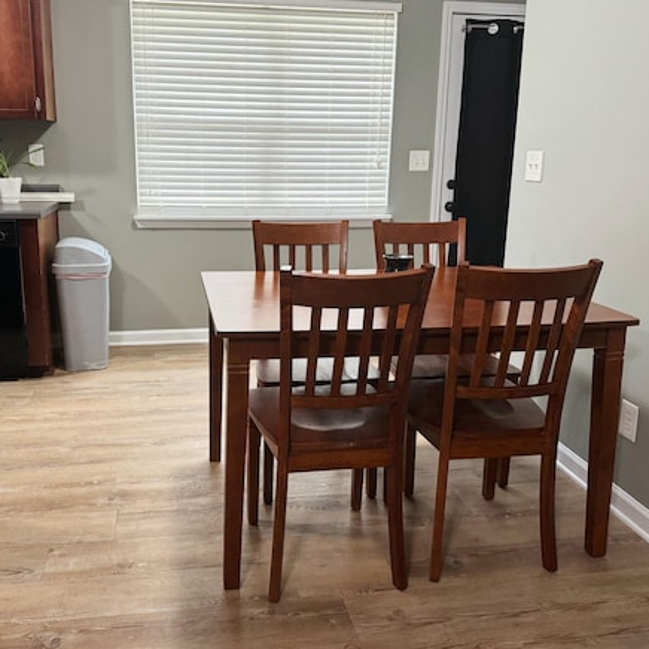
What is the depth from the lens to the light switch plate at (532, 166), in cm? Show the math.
Edges: (535, 149), (532, 182)
Physical size across the view: about 14.2 cm
Apparent size = sqrt((535 - 532)^2 + (182 - 149)^2) = 33 px
Focal length: about 650 px
Depth = focal length * physical size / apparent size = 650 * 14.2 / 33 = 279.7 cm
